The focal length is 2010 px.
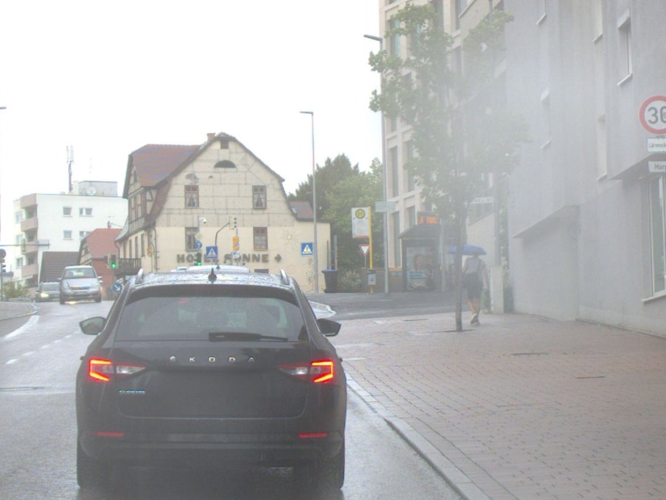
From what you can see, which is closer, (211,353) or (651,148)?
(211,353)

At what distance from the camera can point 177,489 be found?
39.3 ft

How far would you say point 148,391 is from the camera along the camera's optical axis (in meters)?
12.1

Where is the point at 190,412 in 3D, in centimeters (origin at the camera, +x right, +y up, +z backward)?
(-86, -98, -1212)

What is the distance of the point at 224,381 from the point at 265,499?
2.51 ft

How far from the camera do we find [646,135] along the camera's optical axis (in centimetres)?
3568

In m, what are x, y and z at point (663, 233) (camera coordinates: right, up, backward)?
(5.92, 0.29, -36.14)

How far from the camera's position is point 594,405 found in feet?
68.5

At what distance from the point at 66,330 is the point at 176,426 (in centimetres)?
88

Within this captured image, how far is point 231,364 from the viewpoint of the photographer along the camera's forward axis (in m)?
12.1

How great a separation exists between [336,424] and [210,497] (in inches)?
34.7

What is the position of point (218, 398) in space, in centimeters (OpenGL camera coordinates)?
(-69, -89, -1212)

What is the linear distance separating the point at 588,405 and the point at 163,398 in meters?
9.54

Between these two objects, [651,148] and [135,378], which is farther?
[651,148]

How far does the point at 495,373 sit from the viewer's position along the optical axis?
27.7 m

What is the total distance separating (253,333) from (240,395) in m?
0.38

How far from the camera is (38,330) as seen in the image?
1205 centimetres

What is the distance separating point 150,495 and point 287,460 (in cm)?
85

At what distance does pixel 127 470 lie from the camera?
12.1 metres

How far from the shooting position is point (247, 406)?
12.1 meters
